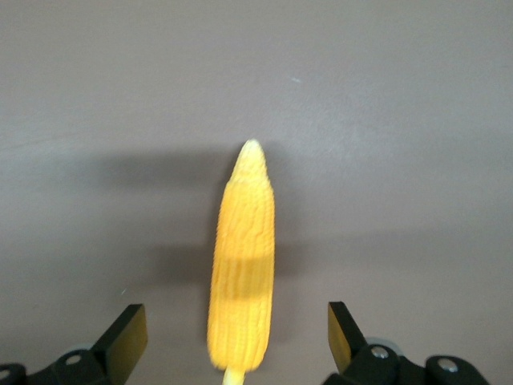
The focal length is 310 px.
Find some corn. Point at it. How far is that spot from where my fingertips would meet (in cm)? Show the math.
Where the fingertips would meet: pixel (238, 306), depth ≈ 16.4 cm
Corn: pixel (243, 272), depth ≈ 22.5 cm
Forward = object depth - fingertip depth = 22.5 - 16.4 = 6.1 cm
Right of the fingertips ≈ 0.0 cm
Down from the fingertips ≈ -0.3 cm
Distance = sqrt(forward^2 + right^2 + down^2) = sqrt(6.1^2 + 0.0^2 + (-0.3)^2) = 6.1 cm
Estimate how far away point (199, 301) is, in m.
0.272
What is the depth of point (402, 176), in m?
0.263
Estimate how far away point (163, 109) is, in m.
0.254
